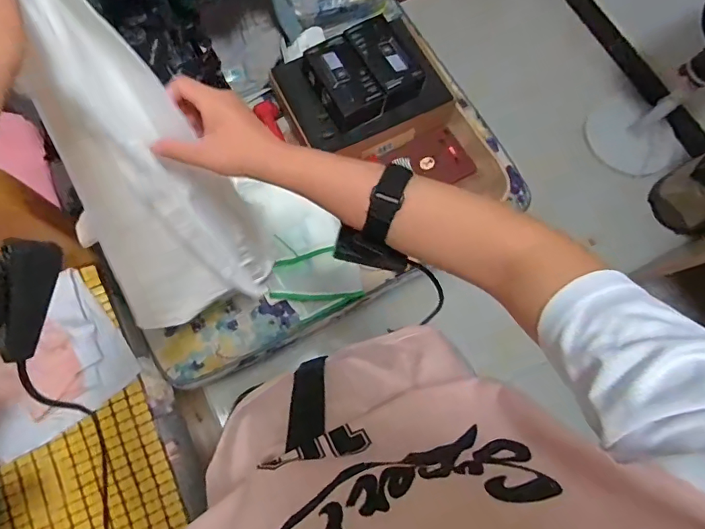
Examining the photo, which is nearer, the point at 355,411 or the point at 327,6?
the point at 355,411

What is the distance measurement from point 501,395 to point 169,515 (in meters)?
0.73

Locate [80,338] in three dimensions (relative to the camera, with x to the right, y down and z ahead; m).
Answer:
(-0.524, 0.141, 0.843)

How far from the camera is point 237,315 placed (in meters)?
0.95

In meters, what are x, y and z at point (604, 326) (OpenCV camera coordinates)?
(0.146, 0.035, 0.288)

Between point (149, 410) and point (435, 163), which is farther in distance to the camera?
point (435, 163)

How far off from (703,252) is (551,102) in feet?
2.08

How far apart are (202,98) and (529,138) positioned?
4.837 ft

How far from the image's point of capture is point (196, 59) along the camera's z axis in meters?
0.89

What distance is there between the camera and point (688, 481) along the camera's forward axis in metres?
0.22

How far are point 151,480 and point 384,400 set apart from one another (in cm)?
64.2

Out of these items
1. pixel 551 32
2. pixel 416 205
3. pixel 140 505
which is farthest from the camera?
pixel 551 32

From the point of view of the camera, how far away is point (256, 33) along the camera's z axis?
1.00 meters

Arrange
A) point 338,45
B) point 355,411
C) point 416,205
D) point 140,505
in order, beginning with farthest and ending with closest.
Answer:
point 338,45, point 140,505, point 355,411, point 416,205

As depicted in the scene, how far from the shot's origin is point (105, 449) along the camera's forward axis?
853mm

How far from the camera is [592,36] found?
5.394ft

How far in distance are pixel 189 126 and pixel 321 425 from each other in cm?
29.0

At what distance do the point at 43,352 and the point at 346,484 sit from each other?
779 mm

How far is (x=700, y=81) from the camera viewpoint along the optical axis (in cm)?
129.2

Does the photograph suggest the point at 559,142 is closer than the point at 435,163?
No

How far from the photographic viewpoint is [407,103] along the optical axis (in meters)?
0.97

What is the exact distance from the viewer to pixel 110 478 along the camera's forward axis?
845 millimetres

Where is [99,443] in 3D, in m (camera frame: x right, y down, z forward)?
(-0.489, 0.341, 0.860)
